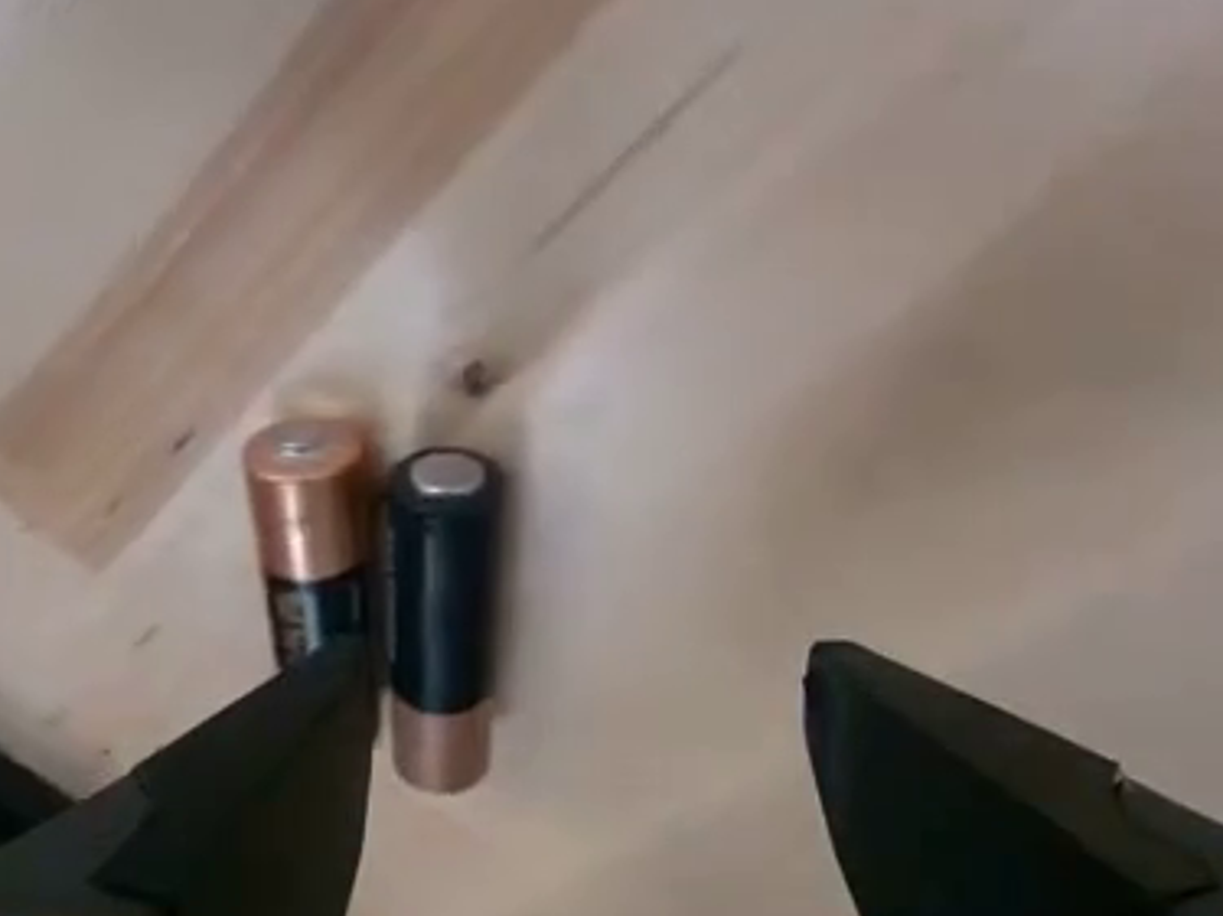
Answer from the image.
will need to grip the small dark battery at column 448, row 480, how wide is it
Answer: approx. 1.3 centimetres
